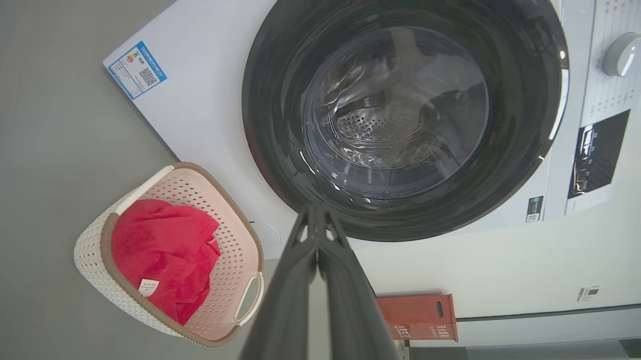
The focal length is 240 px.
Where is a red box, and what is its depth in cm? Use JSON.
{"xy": [417, 317], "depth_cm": 149.3}
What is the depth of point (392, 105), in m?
0.426
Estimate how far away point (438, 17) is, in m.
0.301
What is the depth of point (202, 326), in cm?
44.4
